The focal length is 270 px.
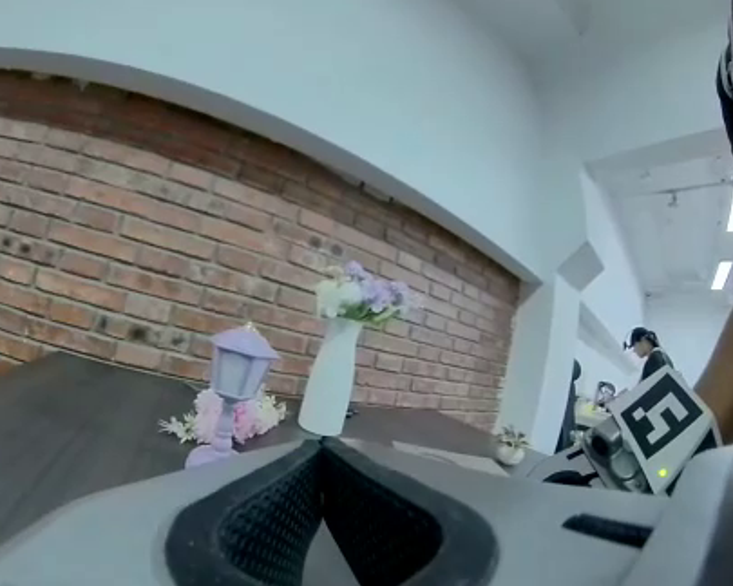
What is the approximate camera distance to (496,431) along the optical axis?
124.4 cm

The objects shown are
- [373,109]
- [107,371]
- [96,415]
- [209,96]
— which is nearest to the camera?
[96,415]

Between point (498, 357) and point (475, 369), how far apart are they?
0.197 m

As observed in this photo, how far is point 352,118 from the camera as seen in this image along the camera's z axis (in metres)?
0.691

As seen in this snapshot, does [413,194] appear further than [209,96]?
Yes

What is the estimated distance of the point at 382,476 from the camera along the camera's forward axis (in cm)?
8.3

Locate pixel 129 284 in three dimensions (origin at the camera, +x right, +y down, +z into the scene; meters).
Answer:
(-0.539, -0.024, 0.483)

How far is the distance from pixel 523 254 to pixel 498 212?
247mm

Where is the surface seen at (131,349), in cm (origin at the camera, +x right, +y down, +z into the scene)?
(-53.6, 13.1, 47.8)

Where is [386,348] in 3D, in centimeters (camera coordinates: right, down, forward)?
(6.7, 18.0, 89.1)

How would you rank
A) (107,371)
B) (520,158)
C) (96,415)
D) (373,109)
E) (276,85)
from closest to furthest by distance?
(96,415) < (107,371) < (276,85) < (373,109) < (520,158)

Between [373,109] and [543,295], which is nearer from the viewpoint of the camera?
[373,109]

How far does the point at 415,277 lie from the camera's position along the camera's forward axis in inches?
38.37

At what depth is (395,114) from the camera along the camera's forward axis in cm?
78.5

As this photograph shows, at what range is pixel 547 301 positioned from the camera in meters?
1.262

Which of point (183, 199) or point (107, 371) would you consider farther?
point (183, 199)

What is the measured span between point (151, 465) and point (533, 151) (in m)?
1.897

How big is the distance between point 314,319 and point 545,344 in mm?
1109

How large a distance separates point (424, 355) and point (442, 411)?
0.268 metres

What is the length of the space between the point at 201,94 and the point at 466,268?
3.546ft

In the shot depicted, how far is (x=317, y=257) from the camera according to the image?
0.764 m

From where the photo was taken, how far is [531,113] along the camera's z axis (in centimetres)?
143.3

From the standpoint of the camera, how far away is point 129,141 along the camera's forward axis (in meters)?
0.477
